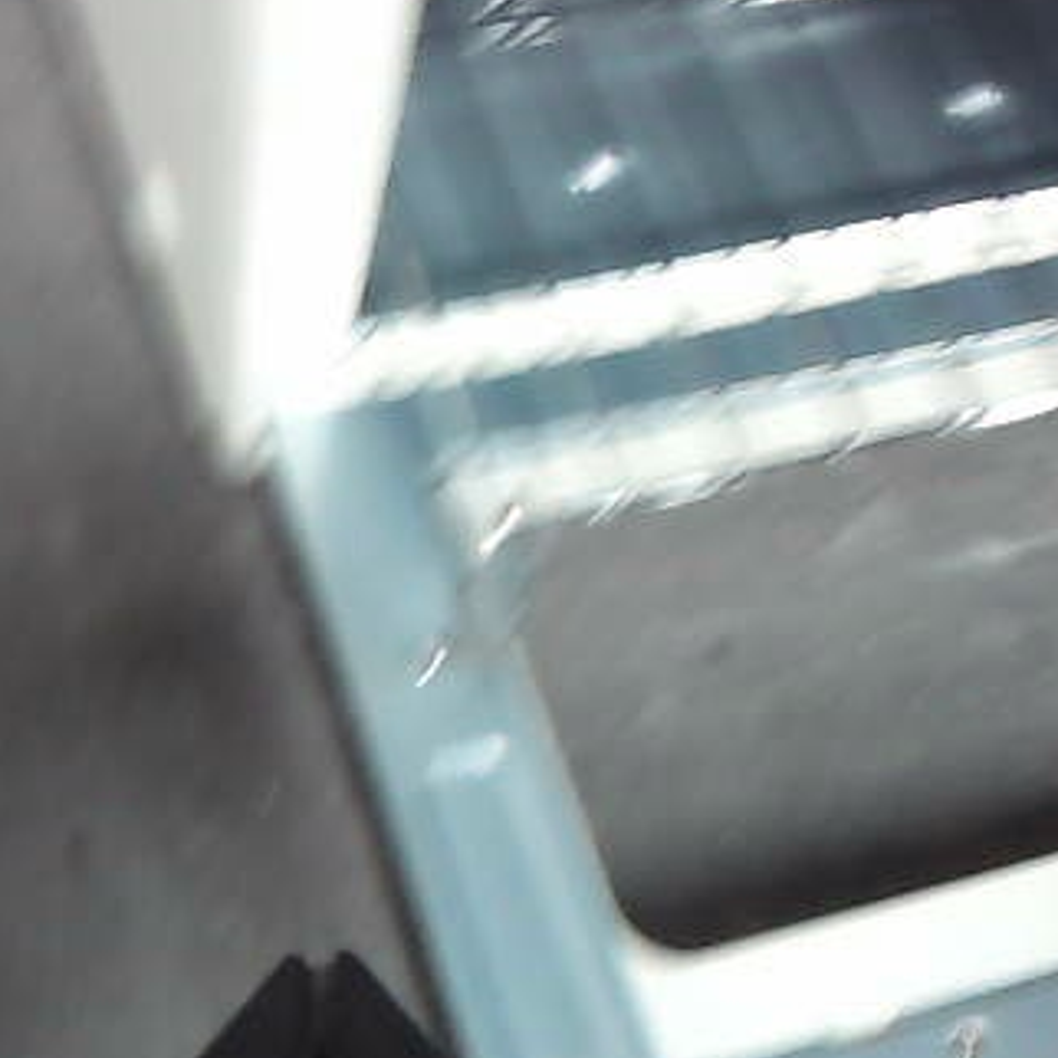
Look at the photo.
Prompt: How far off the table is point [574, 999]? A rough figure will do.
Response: Approximately 4 centimetres

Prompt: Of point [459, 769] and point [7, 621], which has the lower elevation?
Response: Point [7, 621]

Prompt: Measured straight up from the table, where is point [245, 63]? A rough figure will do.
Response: Approximately 14 centimetres

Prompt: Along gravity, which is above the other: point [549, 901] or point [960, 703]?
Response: Point [549, 901]

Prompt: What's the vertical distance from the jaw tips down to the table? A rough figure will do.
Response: Approximately 17 centimetres

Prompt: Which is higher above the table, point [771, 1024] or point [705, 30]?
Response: Point [771, 1024]

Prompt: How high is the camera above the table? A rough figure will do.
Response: Approximately 30 centimetres

